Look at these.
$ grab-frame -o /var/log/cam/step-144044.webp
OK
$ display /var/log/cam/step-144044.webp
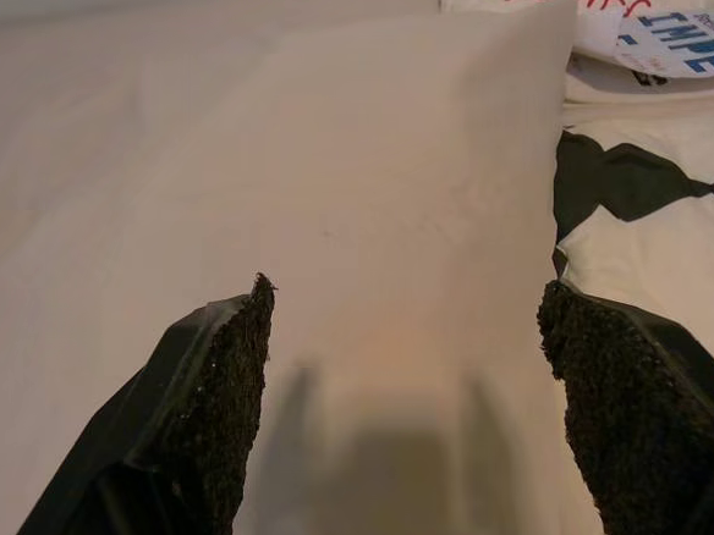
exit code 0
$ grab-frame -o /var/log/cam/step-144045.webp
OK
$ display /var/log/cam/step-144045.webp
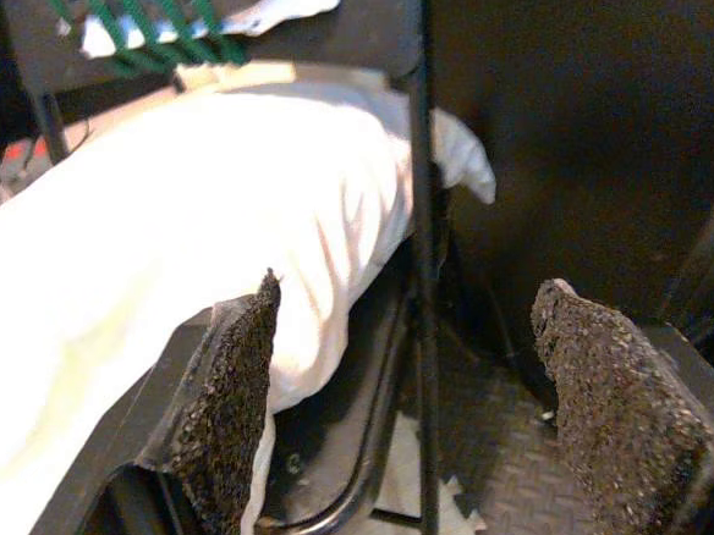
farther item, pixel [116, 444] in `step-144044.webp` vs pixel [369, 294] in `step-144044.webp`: pixel [369, 294] in `step-144044.webp`
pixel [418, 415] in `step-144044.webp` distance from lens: 0.181 m
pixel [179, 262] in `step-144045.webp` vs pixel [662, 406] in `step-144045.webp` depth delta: 0.253 m
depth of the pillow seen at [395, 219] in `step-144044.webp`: 0.222 m
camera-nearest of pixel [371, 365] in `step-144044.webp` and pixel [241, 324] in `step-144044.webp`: pixel [241, 324] in `step-144044.webp`
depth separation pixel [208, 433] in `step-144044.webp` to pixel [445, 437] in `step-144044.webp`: 0.110 m
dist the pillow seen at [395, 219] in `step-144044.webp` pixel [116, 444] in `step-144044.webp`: 0.173 m
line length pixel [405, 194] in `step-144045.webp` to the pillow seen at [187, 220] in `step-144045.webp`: 0.207 m
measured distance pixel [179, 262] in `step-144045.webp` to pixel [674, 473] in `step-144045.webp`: 0.301 m
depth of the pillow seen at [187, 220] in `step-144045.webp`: 0.332 m
